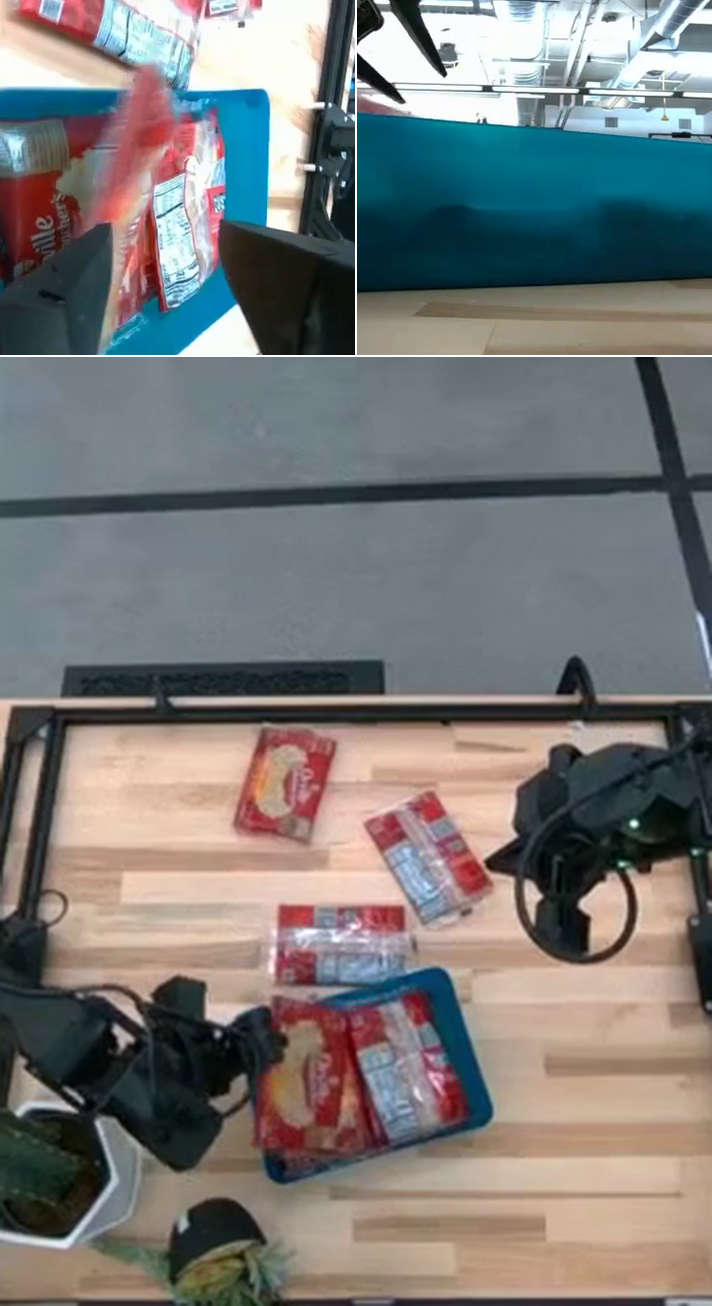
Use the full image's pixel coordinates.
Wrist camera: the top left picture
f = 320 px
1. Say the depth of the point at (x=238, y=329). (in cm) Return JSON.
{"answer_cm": 43.0}
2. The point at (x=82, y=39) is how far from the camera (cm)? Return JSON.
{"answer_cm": 18.1}
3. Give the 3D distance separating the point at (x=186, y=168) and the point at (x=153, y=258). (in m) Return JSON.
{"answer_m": 0.068}
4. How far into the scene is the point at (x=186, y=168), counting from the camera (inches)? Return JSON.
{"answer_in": 9.3}
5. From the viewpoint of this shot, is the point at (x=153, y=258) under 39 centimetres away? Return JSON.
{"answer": true}
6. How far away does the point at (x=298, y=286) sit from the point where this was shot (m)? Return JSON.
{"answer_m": 0.066}
